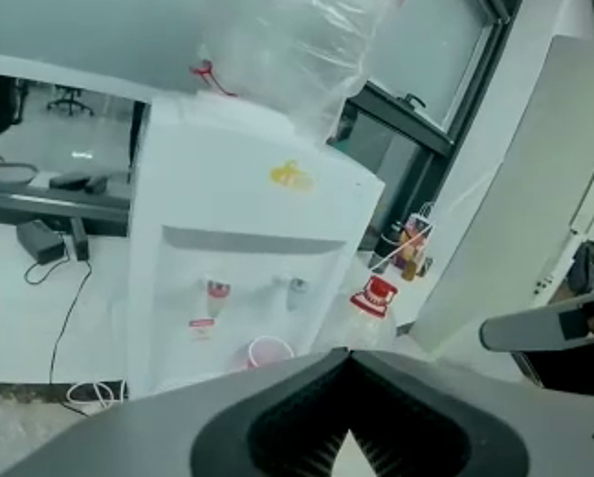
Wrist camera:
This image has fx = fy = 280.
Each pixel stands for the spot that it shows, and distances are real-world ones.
<question>Kindly provide the distance between pixel x=314, y=107 and pixel x=231, y=366.</question>
<answer>429 mm</answer>
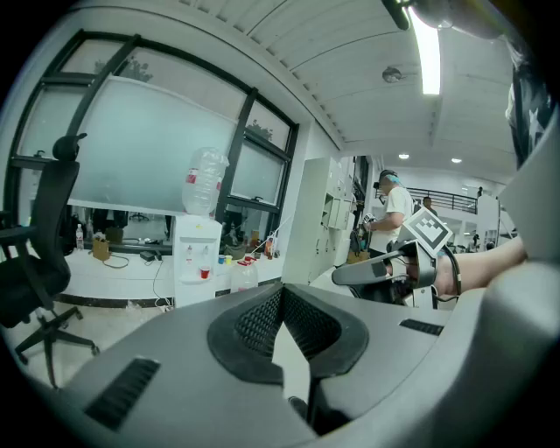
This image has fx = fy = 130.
<question>Kindly provide the distance between pixel x=238, y=265 and pixel x=321, y=189.</question>
<answer>1330 mm</answer>
